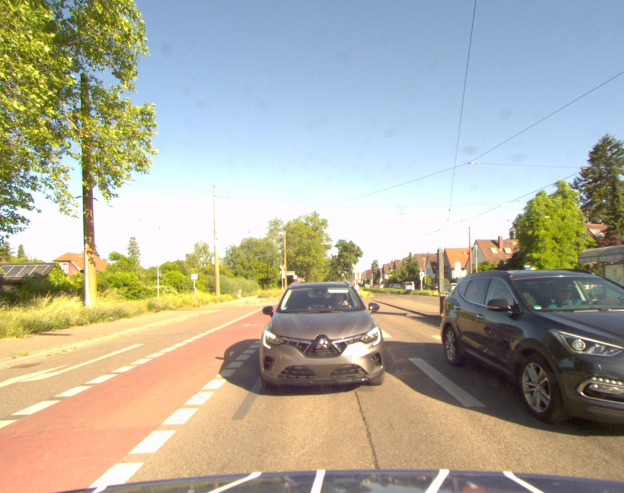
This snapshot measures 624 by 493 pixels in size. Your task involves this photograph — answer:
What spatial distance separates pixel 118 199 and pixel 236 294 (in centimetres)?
2276

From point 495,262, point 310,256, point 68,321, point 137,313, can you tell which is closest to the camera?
point 68,321

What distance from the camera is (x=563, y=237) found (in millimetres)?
39044

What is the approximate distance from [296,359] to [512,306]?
3250 millimetres

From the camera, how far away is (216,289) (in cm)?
3758

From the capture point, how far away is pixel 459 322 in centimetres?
603

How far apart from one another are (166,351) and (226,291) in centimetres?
2867

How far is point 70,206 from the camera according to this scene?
46.1ft

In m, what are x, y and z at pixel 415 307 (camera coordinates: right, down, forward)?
(6.19, 3.70, 21.19)

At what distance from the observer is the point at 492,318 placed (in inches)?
177

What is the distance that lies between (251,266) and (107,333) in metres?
49.3

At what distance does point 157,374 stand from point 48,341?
20.6 feet

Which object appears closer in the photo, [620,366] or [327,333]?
[620,366]

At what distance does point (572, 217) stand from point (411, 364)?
4331 centimetres

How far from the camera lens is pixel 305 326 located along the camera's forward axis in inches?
208

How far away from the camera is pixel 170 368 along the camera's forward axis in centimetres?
739

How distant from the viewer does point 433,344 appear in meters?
9.21

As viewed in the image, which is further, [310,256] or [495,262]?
[310,256]

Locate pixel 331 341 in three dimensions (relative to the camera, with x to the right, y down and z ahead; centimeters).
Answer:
(26, 126, 470)

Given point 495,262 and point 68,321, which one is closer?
point 68,321

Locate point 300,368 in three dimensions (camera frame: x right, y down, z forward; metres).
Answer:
(-0.13, 1.53, 4.40)

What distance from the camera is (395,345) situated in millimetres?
9350

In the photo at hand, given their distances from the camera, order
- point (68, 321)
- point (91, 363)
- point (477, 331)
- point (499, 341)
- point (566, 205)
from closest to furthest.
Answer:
point (499, 341) → point (477, 331) → point (91, 363) → point (68, 321) → point (566, 205)
